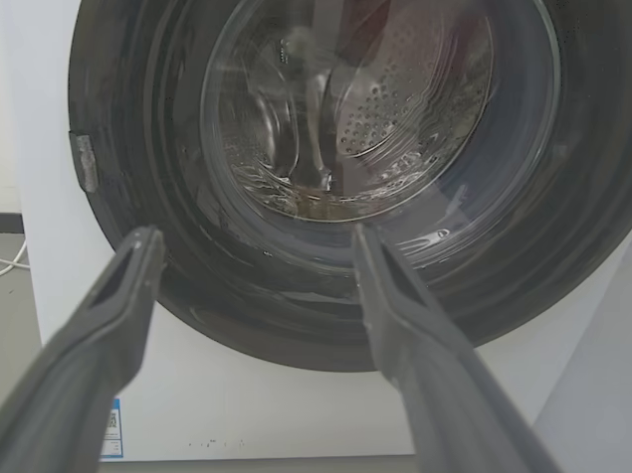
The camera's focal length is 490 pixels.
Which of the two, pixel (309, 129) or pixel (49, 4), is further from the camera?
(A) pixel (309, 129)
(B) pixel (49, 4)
(A)
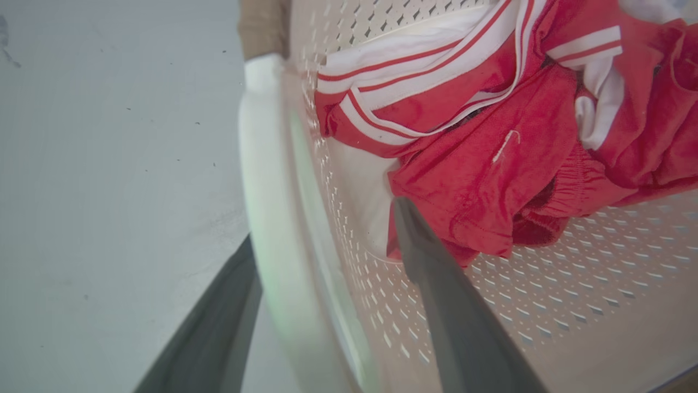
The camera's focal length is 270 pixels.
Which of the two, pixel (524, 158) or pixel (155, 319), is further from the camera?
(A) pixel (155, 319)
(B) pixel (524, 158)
(A)
